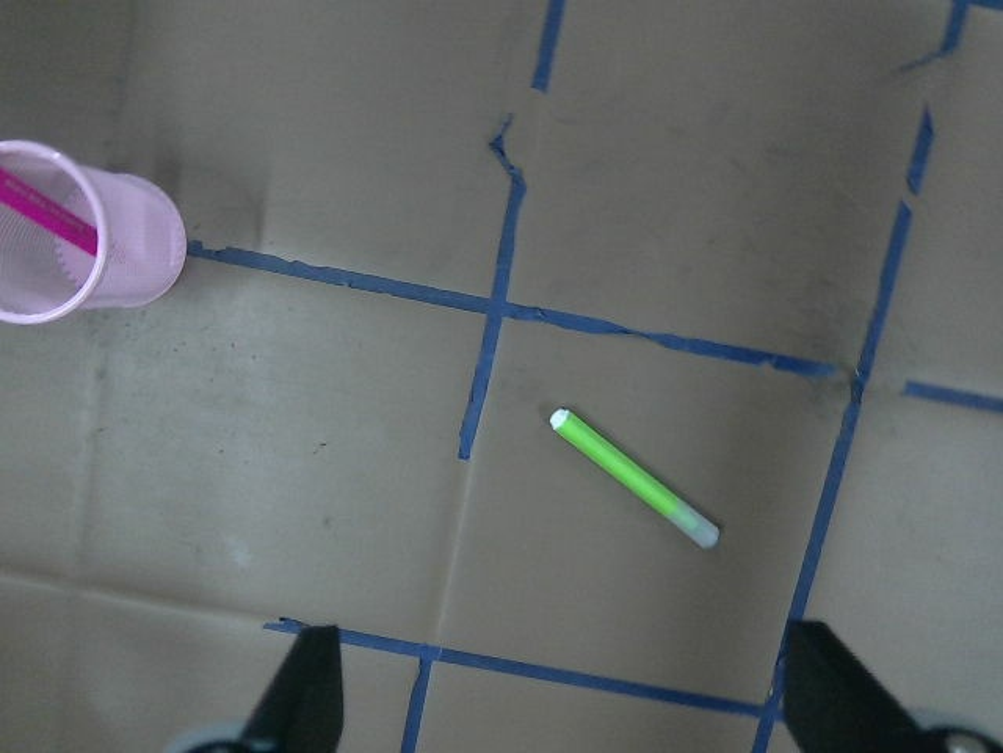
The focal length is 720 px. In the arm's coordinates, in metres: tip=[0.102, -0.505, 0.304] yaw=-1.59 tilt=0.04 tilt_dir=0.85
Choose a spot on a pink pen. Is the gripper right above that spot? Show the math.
Pink pen: pixel (47, 212)
Going straight down, the gripper lands at: (541, 435)
Gap right in the picture ≈ -0.263 m
Gap up in the picture ≈ 0.135 m
Picture right, in the arm's axes = (cos(yaw), sin(yaw)) = (cos(-1.59), sin(-1.59)) = (-0.019, -1.000)
Picture up, in the arm's axes = (-sin(yaw), cos(yaw)) = (1.000, -0.019)
Move = gap right · picture right + gap up · picture up = -0.263 · (-0.019, -1.000) + 0.135 · (1.000, -0.019) = (0.140, 0.260) m
Goal = tip + move = (0.102, -0.505) + (0.140, 0.260) = (0.242, -0.245) m
Length of the move = √(0.140² + 0.260²) = 0.295 m
Lined up (within 0.02 m)? 0.295 ≥ 0.02, so no
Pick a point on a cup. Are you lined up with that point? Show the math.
Cup: pixel (133, 253)
Going straight down, the gripper lands at: (541, 435)
Gap right in the picture ≈ -0.220 m
Gap up in the picture ≈ 0.113 m
Picture right, in the arm's axes = (cos(yaw), sin(yaw)) = (cos(-1.59), sin(-1.59)) = (-0.019, -1.000)
Picture up, in the arm's axes = (-sin(yaw), cos(yaw)) = (1.000, -0.019)
Move = gap right · picture right + gap up · picture up = -0.220 · (-0.019, -1.000) + 0.113 · (1.000, -0.019) = (0.117, 0.218) m
Goal = tip + move = (0.102, -0.505) + (0.117, 0.218) = (0.219, -0.287) m
Length of the move = √(0.117² + 0.218²) = 0.247 m
Lined up (within 0.02 m)? 0.247 ≥ 0.02, so no
